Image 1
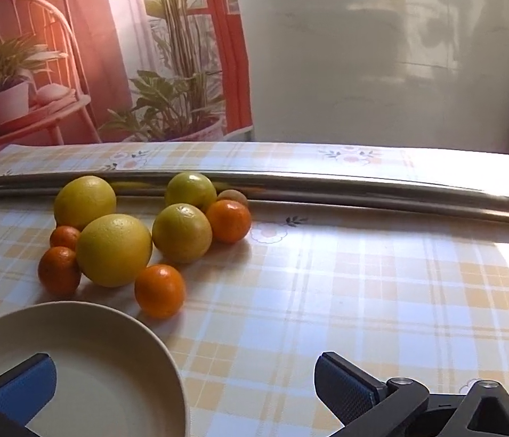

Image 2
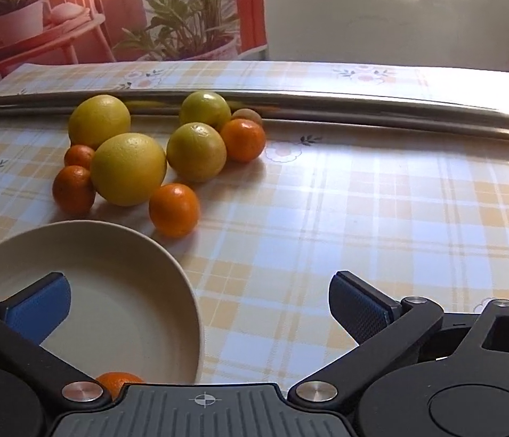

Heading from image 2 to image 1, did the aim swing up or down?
Up.
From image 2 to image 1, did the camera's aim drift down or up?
Up.
